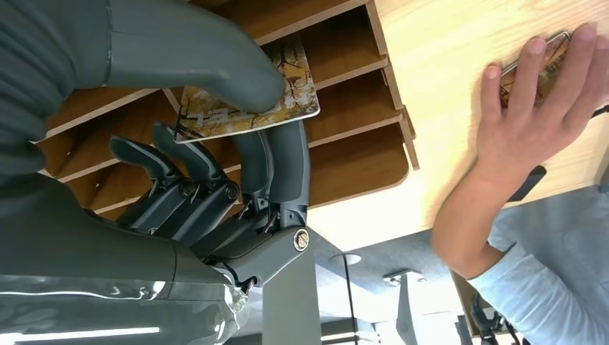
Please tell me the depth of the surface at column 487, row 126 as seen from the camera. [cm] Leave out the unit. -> 30.6
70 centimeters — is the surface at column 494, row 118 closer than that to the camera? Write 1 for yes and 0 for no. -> 1
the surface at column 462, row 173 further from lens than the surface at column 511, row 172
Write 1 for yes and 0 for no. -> 1
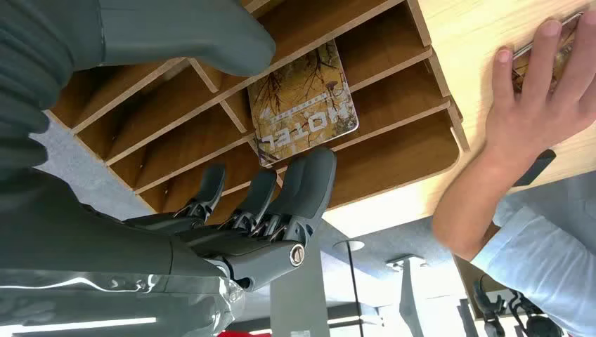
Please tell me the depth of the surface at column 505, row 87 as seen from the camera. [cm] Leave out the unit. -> 28.2
